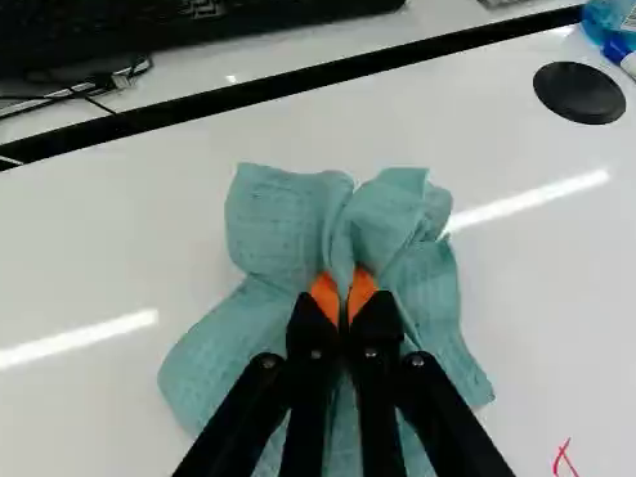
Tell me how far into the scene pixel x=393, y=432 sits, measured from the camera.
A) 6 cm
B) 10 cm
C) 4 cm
B) 10 cm
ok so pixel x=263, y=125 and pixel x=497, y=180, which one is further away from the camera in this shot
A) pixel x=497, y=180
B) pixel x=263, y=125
B) pixel x=263, y=125
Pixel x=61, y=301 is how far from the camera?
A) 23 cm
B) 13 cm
A) 23 cm
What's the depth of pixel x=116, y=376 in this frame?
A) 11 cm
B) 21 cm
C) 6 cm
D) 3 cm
B) 21 cm
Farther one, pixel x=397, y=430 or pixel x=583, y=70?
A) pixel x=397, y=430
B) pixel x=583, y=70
B) pixel x=583, y=70
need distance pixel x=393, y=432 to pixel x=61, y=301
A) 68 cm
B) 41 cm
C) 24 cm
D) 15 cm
C) 24 cm
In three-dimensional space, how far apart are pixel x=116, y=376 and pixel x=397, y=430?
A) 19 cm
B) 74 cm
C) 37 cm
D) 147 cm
A) 19 cm
